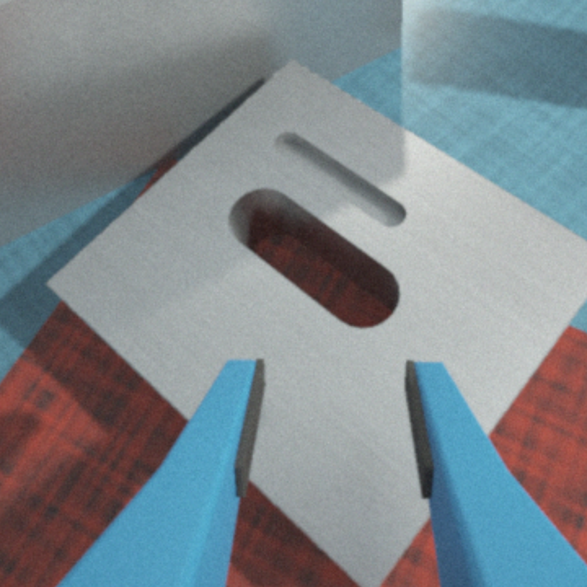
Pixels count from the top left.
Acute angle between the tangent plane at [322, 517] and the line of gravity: 90 deg
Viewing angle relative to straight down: 24 deg
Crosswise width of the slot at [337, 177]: 1.0 cm
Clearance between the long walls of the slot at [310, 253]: 2.3 cm
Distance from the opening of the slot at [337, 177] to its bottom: 0.6 cm
